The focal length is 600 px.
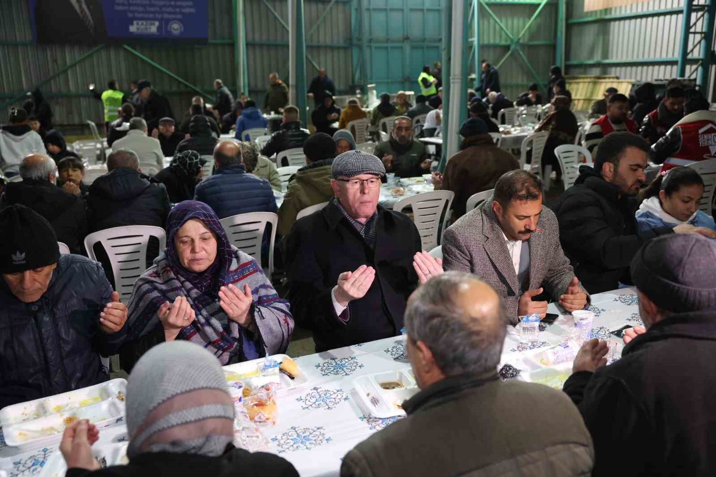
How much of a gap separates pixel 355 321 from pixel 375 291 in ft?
0.56

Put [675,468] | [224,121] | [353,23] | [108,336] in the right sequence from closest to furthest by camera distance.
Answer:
1. [675,468]
2. [108,336]
3. [224,121]
4. [353,23]

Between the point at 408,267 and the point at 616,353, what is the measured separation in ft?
3.31

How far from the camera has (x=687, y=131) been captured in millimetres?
6008

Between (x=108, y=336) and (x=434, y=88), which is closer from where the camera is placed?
(x=108, y=336)

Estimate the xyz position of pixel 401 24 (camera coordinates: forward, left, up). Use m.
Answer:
(17.84, -1.28, 6.35)

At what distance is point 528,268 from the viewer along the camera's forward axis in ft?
9.68

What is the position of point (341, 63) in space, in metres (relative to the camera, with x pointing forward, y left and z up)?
(17.52, 0.49, 5.10)

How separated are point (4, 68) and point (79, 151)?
7363 millimetres

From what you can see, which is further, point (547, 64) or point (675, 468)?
point (547, 64)

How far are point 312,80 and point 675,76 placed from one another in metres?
9.00

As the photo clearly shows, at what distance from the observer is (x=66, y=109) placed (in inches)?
589

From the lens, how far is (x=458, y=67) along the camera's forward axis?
21.8ft

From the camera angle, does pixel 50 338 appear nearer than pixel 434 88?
Yes

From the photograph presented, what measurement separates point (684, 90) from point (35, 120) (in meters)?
8.71

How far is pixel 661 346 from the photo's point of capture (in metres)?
1.45

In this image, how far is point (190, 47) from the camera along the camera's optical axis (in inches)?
617

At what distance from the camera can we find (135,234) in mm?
4113

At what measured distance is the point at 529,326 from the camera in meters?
2.50

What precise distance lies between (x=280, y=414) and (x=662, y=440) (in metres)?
1.15

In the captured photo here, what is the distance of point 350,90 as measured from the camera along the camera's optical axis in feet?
57.9

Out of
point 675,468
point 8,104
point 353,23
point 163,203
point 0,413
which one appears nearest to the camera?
point 675,468

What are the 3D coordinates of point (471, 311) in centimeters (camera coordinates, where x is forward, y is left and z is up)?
(127, -24, -16)
